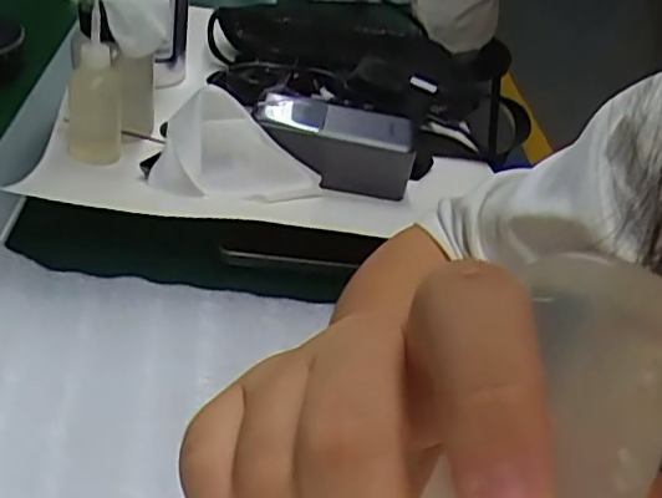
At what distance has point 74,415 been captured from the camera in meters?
0.350

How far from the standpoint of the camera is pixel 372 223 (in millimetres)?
562

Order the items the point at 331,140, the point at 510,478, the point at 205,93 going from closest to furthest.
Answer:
1. the point at 510,478
2. the point at 205,93
3. the point at 331,140

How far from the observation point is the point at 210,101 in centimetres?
49.3

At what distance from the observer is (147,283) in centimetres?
40.7

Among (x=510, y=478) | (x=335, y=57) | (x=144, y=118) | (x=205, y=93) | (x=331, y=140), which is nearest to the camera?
(x=510, y=478)

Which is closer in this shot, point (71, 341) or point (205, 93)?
point (71, 341)

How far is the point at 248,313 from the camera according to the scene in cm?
42.1

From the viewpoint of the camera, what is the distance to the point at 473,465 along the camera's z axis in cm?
10.7

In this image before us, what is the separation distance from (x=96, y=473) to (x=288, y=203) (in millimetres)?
237

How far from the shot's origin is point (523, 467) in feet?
0.345

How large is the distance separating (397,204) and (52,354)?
0.295 meters

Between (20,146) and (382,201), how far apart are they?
0.359m

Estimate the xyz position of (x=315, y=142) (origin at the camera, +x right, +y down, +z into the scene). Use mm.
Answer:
(-12, -83, 541)

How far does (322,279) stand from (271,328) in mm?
70

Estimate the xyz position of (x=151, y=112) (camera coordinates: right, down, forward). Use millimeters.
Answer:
(-158, -120, 610)

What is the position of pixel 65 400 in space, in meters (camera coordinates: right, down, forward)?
(-0.136, 0.077, 0.356)

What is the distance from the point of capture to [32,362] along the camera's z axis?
0.365 metres

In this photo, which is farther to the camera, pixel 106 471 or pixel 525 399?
pixel 106 471

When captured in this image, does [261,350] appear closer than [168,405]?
No

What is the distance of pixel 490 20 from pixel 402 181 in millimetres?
1110

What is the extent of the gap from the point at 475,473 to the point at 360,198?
45.6cm

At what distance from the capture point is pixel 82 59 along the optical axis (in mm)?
500
